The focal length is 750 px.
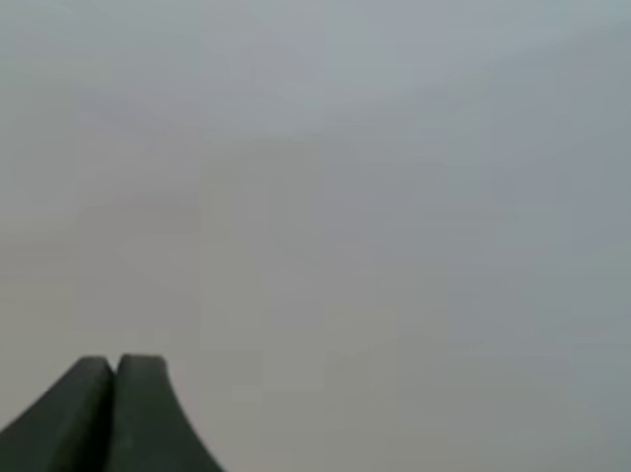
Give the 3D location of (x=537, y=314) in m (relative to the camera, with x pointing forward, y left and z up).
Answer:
(0.443, -0.122, -0.043)

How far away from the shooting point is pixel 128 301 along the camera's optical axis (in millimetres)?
434

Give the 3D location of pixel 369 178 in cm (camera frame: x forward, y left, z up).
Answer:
(40.7, -2.8, 3.1)

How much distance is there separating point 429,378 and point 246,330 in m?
0.111

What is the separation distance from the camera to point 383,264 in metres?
0.428

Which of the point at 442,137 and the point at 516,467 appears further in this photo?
the point at 516,467

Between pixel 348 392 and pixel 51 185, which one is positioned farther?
pixel 348 392

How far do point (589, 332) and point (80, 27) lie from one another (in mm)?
326

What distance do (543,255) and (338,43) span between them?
162 millimetres

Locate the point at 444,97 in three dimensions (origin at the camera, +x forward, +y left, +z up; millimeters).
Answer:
(391, -65, 71)

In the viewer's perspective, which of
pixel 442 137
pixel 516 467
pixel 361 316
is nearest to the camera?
pixel 442 137

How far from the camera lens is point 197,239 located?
1.375 ft

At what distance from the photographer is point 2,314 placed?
0.436 meters

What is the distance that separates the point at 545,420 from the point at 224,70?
0.279m

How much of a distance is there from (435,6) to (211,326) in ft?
0.711

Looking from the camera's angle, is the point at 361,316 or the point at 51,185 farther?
the point at 361,316

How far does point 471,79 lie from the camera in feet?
1.273

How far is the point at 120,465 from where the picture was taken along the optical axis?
0.079m

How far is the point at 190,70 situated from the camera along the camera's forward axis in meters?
0.380

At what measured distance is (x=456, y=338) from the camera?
0.448 m

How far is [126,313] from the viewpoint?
0.437 metres

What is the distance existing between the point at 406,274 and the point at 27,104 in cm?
22.9

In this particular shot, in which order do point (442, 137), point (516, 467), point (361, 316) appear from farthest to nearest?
point (516, 467), point (361, 316), point (442, 137)
